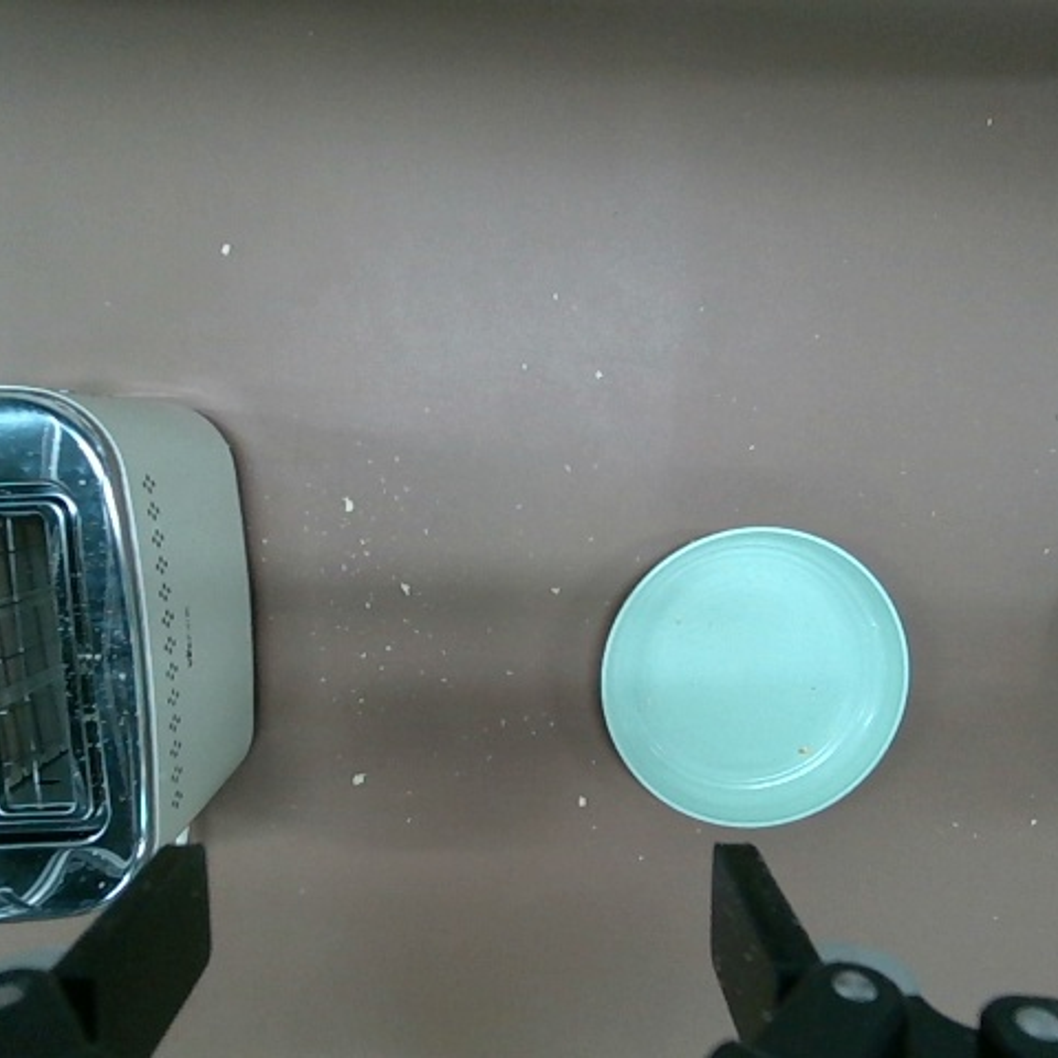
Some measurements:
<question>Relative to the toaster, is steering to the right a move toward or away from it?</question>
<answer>away from</answer>
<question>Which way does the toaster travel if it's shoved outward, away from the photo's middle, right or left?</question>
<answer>left</answer>
